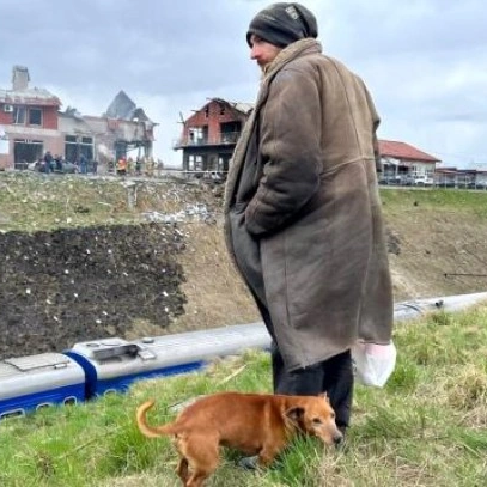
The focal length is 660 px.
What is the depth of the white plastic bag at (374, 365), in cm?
317.2
